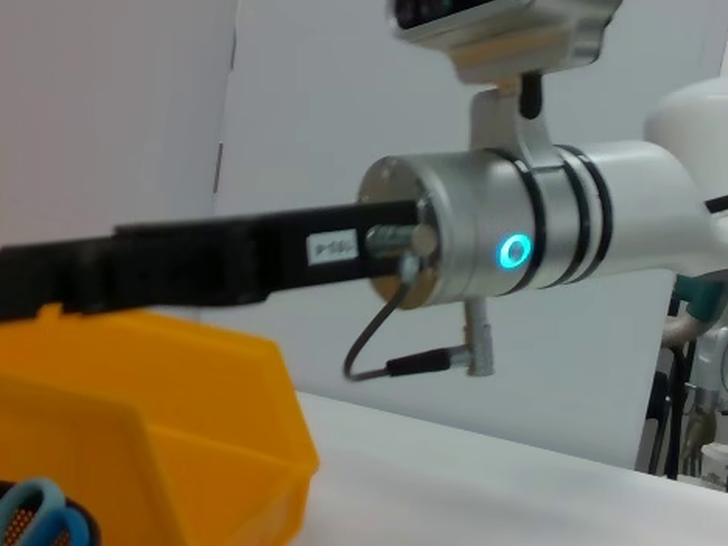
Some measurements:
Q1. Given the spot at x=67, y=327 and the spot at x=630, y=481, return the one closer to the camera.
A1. The spot at x=67, y=327 is in front.

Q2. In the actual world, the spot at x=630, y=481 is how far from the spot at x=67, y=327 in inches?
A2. About 17.3 inches.

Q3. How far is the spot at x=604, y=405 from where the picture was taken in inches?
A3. Somewhere near 30.6 inches.

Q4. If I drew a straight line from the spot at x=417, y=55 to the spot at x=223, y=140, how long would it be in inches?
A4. Best guess: 7.4 inches.

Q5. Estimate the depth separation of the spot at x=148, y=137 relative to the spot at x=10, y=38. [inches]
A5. It's 6.9 inches farther away.

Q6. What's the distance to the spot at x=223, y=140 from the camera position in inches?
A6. Somewhere near 33.0 inches.

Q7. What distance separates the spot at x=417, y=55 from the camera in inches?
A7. Estimated at 30.8 inches.

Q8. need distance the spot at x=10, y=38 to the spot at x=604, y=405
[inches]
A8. My estimate is 20.5 inches.

